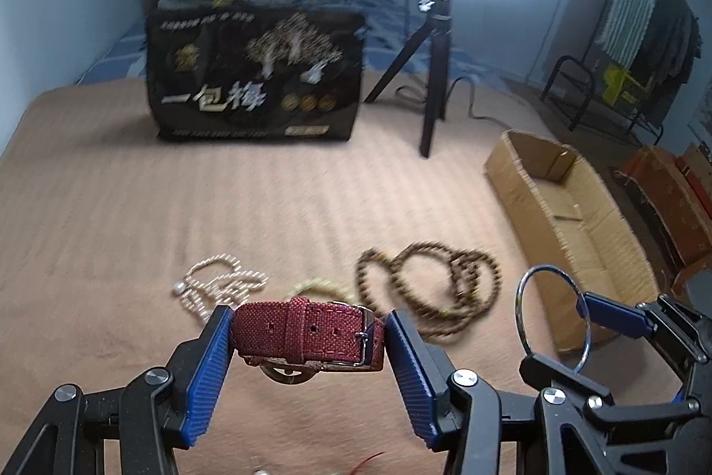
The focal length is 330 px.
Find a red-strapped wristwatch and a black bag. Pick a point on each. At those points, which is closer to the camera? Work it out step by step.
Red-strapped wristwatch: pixel (296, 337), depth ~ 9.4 cm
Black bag: pixel (226, 72), depth ~ 30.4 cm
Compare the depths: 9.4 < 30.4
Closer to the camera: red-strapped wristwatch
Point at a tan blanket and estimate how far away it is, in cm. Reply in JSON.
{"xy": [86, 224], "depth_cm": 26.0}
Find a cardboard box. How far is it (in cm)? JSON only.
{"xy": [567, 221], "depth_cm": 32.6}
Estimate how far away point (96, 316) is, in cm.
20.9
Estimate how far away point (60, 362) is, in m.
0.180
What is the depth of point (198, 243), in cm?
26.4
